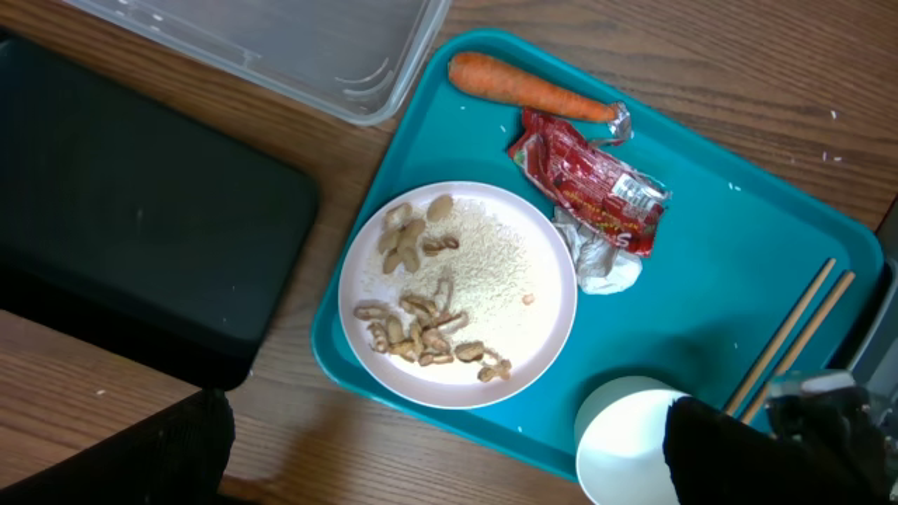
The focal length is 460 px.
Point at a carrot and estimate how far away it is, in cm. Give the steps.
Pixel: (484, 76)
Endpoints: (450, 65), (611, 119)
Size in pixels = √((611 - 450)² + (119 - 65)²) = 170 px
True size ≈ 12.6 cm
Distance = focal length × true size / size in pixels = 460 × 12.6 / 170 = 34.1 cm
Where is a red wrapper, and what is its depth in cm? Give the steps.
Pixel: (591, 183)
Endpoints: (523, 136), (656, 230)
Size in pixels = √((656 - 523)² + (230 - 136)²) = 163 px
True size ≈ 12.3 cm
Distance = focal length × true size / size in pixels = 460 × 12.3 / 163 = 34.7 cm
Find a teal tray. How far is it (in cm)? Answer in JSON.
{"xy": [749, 236], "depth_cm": 37.7}
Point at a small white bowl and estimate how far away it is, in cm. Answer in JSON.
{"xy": [622, 415], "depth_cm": 39.8}
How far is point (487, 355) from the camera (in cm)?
38.1
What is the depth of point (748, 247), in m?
0.379
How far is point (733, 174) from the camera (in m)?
0.361
